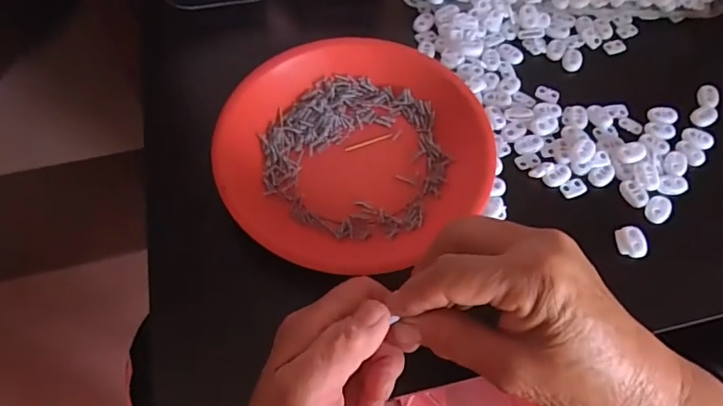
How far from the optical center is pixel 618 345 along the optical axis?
211mm

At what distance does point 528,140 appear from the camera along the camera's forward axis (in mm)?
384

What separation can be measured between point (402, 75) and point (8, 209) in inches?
51.40

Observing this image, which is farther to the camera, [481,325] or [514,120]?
[514,120]

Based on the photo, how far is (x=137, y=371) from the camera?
0.379 meters

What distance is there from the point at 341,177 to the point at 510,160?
12.9 centimetres

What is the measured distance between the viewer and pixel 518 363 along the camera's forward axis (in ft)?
0.707

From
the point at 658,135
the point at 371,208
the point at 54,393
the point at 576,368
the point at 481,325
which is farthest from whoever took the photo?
the point at 54,393

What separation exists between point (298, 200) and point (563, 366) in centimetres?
20.8

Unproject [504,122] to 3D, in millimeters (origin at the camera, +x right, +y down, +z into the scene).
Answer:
(112, -63, 390)

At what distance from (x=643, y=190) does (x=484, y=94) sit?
0.451ft

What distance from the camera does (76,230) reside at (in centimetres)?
139.5

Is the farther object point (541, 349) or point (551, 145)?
point (551, 145)

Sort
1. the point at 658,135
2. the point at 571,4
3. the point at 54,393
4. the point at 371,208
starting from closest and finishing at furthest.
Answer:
1. the point at 371,208
2. the point at 658,135
3. the point at 571,4
4. the point at 54,393

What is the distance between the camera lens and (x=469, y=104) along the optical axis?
1.217ft

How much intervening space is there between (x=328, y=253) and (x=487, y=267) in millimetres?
136

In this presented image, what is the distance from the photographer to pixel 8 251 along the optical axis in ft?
4.318

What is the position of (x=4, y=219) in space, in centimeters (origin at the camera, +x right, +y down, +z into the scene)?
(-92.1, 4.4, 128.6)

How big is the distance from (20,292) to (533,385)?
1511 mm

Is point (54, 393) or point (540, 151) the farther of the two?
point (54, 393)

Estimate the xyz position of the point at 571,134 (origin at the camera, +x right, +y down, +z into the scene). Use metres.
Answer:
(0.163, -0.053, 0.387)

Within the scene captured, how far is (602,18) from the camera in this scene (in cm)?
45.3

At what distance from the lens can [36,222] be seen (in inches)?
52.53
